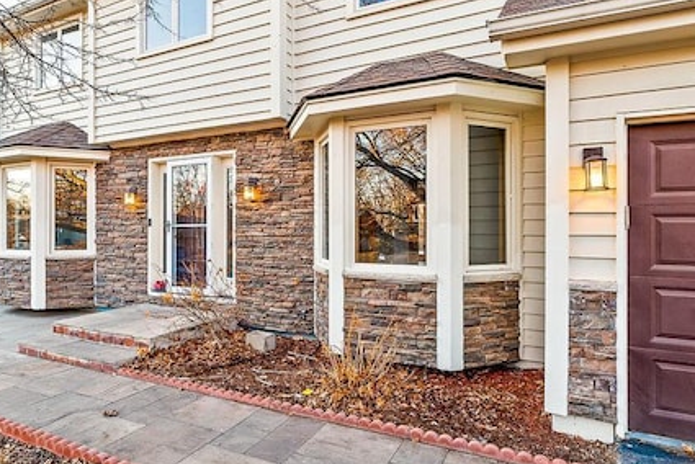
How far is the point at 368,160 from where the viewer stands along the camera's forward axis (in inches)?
192

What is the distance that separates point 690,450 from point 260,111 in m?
5.62

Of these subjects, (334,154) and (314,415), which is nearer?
(314,415)

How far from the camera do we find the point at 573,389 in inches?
127

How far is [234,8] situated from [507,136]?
4220 millimetres

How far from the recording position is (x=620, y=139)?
124 inches

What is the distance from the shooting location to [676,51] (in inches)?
120

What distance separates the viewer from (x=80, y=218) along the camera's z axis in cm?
795

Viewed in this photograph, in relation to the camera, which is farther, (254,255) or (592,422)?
(254,255)

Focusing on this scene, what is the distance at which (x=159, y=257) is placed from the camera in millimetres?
7370

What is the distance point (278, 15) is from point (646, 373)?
571 cm

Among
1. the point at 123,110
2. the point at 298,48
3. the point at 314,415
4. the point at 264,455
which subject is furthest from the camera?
the point at 123,110

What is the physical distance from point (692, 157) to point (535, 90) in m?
1.63

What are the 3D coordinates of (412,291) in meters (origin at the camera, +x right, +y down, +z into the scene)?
(0.68, 0.62, 4.49)

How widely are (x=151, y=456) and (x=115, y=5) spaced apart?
284 inches

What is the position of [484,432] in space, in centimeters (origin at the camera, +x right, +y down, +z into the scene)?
(105, 152, 327)

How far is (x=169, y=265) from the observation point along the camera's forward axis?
730cm

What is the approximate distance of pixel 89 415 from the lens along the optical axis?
364cm

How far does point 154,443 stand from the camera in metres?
3.14

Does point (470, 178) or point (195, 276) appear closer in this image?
point (470, 178)

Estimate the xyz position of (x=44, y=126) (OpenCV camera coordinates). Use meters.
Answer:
(-5.67, -1.97, 8.36)

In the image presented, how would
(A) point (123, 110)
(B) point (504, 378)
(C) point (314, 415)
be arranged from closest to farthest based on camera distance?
(C) point (314, 415), (B) point (504, 378), (A) point (123, 110)

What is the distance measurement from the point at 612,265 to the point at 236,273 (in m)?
4.92
